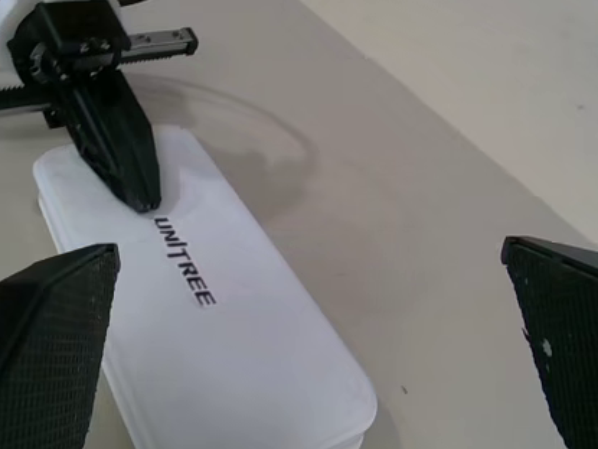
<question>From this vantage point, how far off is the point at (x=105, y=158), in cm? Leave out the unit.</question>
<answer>25.5</answer>
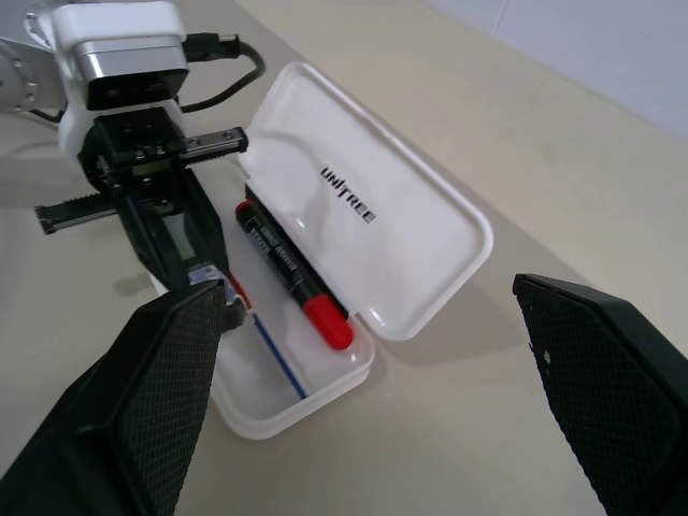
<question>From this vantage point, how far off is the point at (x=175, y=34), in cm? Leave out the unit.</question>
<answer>17.7</answer>
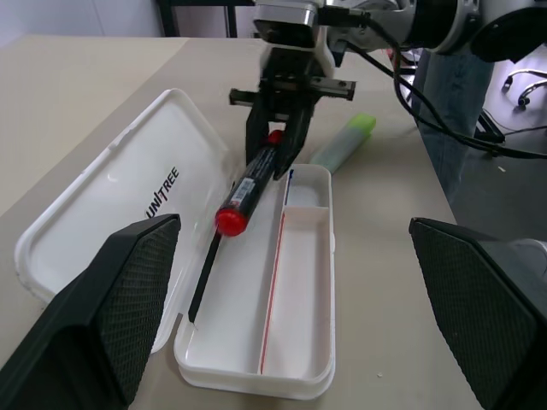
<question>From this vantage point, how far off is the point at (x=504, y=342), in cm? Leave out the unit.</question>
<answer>6.3</answer>
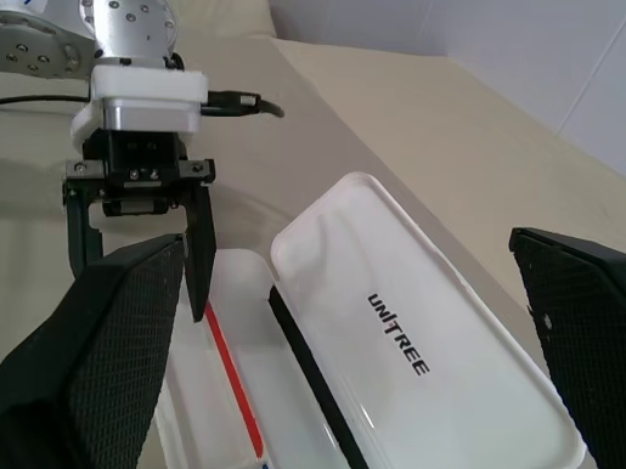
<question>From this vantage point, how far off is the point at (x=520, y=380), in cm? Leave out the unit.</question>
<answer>20.7</answer>
